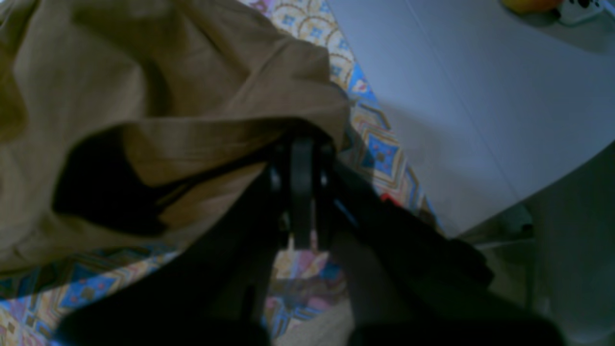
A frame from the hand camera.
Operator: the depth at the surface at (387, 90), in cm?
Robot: Roughly 24.3 cm
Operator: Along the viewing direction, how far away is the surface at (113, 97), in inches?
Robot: Roughly 7.6 in
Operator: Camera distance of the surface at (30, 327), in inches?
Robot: Roughly 6.8 in
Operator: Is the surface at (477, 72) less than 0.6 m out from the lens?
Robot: Yes
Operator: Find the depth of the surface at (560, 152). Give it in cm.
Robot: Roughly 25.8 cm
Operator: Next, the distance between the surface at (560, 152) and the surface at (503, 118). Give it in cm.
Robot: Roughly 6.8 cm
